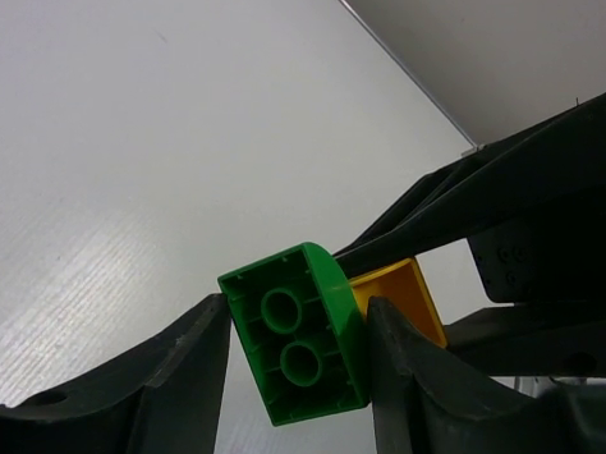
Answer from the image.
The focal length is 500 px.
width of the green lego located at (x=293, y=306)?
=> 3.5 centimeters
